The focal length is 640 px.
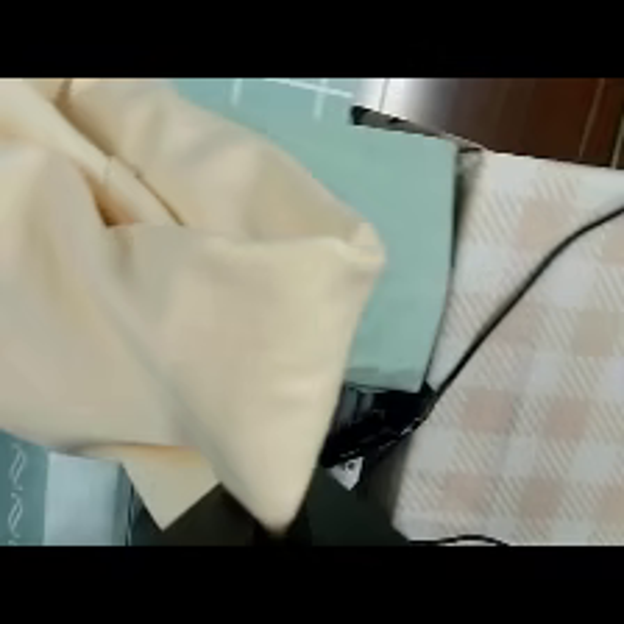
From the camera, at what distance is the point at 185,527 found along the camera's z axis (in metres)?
0.138

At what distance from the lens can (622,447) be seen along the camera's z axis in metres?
0.602
